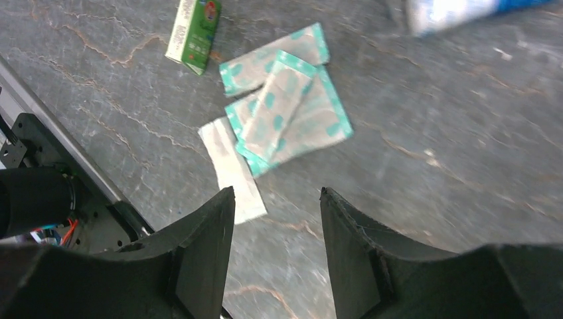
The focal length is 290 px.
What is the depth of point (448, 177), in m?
0.19
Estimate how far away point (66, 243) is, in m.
0.30
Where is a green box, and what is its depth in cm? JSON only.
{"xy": [198, 13], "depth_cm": 21.4}
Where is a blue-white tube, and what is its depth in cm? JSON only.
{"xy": [435, 16], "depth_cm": 16.6}
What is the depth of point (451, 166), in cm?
19.3
